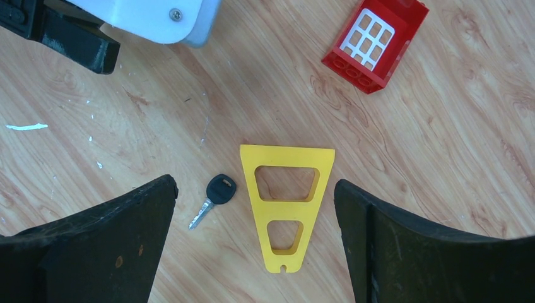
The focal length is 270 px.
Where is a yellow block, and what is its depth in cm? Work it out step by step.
Position in the image: (258, 154)
Edge pixels: (282, 265), (287, 147)
Size in pixels = sqrt((287 - 282)**2 + (265 - 147)**2) = 118 px
True size ~ 11.7 cm
Depth = focal length * true size / size in pixels = 270 * 11.7 / 118 = 26.8 cm
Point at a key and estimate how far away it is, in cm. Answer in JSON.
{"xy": [221, 185], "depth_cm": 26.8}
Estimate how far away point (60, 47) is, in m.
0.166
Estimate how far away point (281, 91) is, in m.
0.282
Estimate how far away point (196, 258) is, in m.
0.268
